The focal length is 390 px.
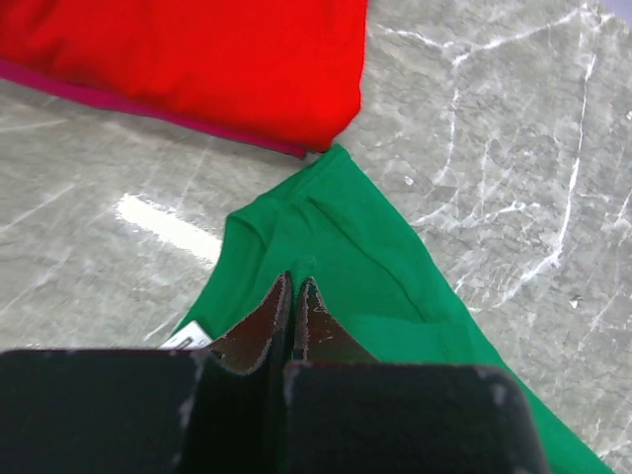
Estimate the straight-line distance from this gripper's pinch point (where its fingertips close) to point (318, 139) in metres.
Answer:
0.11

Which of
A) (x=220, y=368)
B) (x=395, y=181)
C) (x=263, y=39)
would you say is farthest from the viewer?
(x=395, y=181)

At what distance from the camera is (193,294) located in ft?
0.79

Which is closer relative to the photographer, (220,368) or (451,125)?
(220,368)

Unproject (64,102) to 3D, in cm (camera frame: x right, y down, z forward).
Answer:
(-15.3, -8.4, 23.4)

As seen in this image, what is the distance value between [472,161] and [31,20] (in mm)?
293

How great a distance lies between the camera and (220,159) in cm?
25.5

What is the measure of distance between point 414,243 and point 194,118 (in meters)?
0.16

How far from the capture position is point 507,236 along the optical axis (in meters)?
0.31

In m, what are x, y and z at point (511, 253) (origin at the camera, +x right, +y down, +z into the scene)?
(0.157, 0.011, 0.308)

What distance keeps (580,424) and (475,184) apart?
209 millimetres

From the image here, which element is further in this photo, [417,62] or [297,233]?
[417,62]

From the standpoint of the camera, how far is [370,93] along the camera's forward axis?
0.959 ft

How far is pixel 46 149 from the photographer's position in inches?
8.98

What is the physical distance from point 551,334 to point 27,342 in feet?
1.20

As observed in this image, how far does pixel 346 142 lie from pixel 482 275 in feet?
0.48

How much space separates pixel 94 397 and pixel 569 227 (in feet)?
1.25

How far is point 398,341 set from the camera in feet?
0.82

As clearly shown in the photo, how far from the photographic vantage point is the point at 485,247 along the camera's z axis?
0.991 ft

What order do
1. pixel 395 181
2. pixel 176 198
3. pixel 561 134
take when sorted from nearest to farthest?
pixel 176 198
pixel 395 181
pixel 561 134

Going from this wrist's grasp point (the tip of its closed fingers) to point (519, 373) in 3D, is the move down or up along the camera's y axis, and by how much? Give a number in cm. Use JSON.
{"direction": "down", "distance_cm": 8.6}

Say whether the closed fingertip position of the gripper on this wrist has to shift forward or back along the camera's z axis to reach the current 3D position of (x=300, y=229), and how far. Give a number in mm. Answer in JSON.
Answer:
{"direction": "forward", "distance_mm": 103}

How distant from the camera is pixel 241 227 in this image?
25.0cm

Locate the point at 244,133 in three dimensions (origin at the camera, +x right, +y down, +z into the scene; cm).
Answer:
(-4.3, -6.5, 23.7)

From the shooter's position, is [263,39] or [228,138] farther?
[228,138]

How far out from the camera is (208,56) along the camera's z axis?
208mm

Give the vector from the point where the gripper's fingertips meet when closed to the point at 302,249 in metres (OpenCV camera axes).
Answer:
(-0.002, -0.011, 0.101)
